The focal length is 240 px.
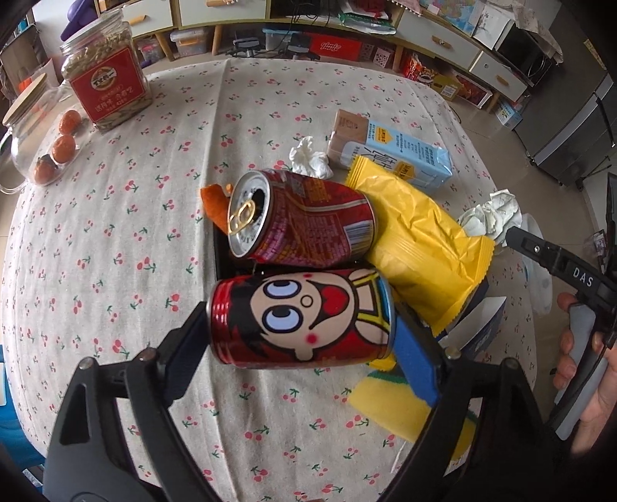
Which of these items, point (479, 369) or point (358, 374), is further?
point (358, 374)

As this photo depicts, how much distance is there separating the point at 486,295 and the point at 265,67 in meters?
0.41

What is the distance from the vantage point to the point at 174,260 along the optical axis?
168 millimetres

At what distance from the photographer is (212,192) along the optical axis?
0.14 meters

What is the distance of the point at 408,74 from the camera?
86.1cm

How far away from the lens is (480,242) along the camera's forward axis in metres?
0.10

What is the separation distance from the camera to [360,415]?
14.6cm

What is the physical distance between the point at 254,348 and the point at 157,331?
0.10m

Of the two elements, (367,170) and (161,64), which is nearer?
(367,170)

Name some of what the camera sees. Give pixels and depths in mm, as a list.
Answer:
- yellow wrapper (420,247): 132 mm
- black tray (222,251): 153 mm
- orange scrap (216,205): 139 mm
- dented red can (305,220): 132 mm
- cartoon can (303,319): 98 mm

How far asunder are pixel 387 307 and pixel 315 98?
0.856 feet

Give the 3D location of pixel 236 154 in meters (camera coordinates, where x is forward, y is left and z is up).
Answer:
(0.212, 0.060, 0.084)

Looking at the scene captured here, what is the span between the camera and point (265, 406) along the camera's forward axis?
0.14 metres

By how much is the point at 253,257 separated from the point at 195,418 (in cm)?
13.5

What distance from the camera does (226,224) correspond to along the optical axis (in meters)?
0.14

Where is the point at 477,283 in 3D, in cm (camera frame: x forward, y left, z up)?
(10.4, -10.1, -2.3)

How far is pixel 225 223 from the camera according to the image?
0.14 metres

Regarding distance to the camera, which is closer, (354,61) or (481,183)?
(481,183)
